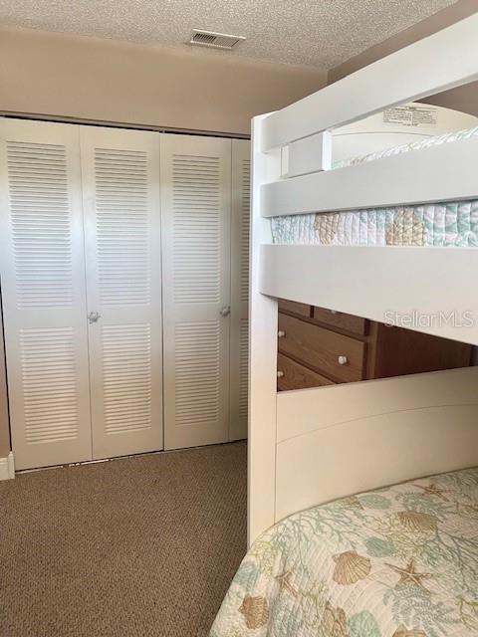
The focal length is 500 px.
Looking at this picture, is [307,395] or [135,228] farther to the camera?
[135,228]

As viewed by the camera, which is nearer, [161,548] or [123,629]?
[123,629]

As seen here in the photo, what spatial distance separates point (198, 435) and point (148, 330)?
28.0 inches

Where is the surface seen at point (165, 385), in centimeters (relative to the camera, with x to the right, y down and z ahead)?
(-42, 39, 289)

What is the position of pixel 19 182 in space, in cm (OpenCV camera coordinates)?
(-108, -67, 246)

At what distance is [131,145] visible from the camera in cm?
262

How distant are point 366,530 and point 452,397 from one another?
2.08 ft

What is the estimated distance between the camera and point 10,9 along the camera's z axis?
2092 millimetres

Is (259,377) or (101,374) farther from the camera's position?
(101,374)

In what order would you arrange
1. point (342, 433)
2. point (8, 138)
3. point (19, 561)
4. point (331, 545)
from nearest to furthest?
point (331, 545) → point (342, 433) → point (19, 561) → point (8, 138)

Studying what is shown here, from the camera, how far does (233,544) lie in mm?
2061

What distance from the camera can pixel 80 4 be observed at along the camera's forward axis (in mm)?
2033

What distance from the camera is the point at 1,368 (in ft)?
8.31

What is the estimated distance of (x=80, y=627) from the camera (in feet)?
5.36

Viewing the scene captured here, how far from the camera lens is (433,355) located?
1.86 m

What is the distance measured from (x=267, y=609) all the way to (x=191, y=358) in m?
1.69

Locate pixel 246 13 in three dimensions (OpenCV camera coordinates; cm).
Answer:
(3, -127, 208)

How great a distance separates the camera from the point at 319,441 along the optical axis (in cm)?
150

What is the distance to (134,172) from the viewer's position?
2643mm

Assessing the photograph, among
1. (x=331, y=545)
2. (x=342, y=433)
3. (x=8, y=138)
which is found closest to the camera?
(x=331, y=545)

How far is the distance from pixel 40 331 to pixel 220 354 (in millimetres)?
1005

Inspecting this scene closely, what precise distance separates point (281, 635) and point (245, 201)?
2.19 meters

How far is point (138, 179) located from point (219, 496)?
168 centimetres
